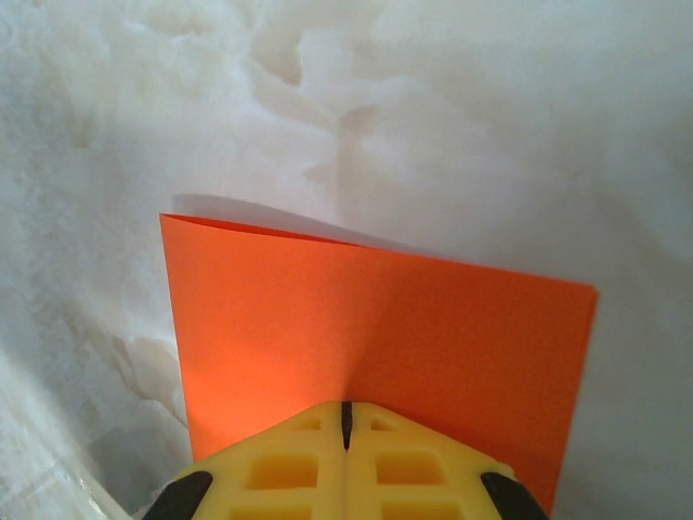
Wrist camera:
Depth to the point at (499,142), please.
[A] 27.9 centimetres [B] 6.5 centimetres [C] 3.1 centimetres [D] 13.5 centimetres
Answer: B
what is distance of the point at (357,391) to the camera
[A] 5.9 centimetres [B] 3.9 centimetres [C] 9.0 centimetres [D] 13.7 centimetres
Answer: C
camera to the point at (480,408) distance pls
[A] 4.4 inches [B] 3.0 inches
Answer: B
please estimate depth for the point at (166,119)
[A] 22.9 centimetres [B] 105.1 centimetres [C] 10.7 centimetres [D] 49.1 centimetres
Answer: C
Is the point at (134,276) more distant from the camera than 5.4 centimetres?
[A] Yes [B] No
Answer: A
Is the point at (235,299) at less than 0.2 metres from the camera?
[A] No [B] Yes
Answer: B
